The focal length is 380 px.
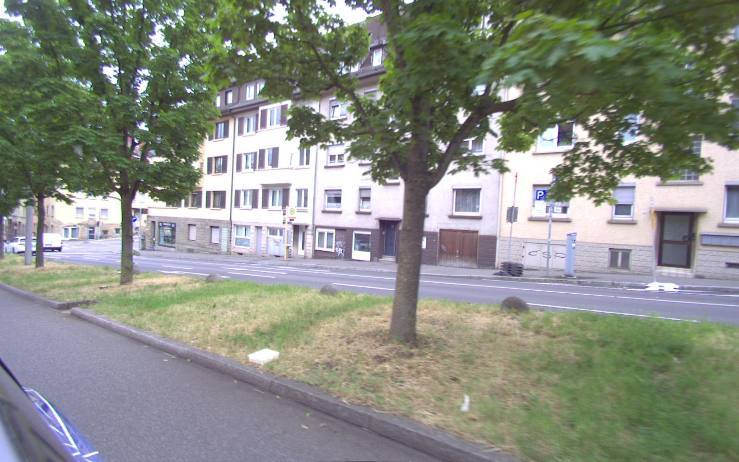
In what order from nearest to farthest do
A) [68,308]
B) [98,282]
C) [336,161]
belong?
1. [68,308]
2. [98,282]
3. [336,161]

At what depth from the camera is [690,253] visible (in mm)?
14543

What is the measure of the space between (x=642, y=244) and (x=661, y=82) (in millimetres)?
15626

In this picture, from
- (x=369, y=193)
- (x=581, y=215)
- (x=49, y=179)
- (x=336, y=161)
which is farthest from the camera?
(x=336, y=161)

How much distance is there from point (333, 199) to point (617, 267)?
17805 mm

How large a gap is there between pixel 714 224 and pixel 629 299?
755cm

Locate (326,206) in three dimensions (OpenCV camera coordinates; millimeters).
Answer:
(-2543, -1558, 25982)

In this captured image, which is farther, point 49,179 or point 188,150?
point 49,179

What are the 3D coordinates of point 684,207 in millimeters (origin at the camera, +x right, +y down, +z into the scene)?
(12007, -812, 14356)

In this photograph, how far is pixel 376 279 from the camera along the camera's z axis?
14496mm

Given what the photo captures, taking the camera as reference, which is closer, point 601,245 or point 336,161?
point 601,245

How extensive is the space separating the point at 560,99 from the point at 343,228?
73.2ft

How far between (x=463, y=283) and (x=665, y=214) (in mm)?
8854

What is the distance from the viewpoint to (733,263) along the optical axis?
13705 mm

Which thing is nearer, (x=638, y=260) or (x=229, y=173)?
(x=638, y=260)

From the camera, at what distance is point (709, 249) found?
45.6ft

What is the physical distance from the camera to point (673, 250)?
14.8 m

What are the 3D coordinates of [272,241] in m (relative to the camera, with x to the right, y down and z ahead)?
(-6.95, 0.89, 29.17)

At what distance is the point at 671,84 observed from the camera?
245 centimetres

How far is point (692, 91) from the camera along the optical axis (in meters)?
2.85

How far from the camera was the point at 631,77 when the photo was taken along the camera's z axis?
2.24m

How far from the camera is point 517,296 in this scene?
32.9ft

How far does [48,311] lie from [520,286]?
12.5 meters
